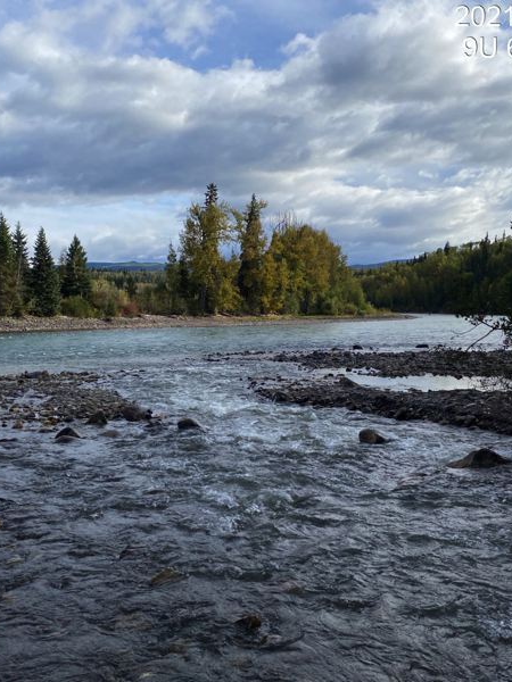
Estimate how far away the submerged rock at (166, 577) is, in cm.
485.4
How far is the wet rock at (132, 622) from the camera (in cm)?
411.7
